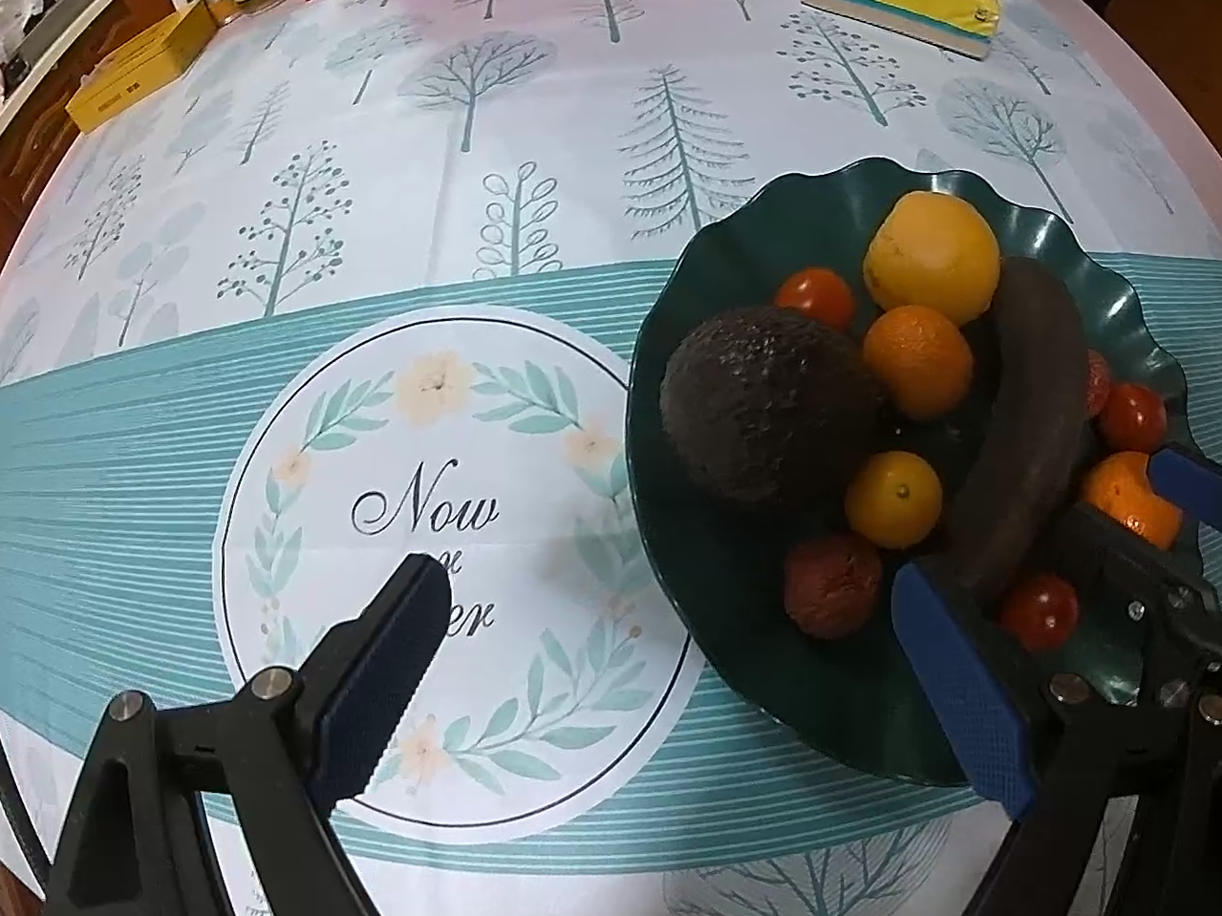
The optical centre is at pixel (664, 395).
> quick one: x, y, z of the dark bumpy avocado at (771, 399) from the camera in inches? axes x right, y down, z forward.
(1.1, 0.0, 6.0)
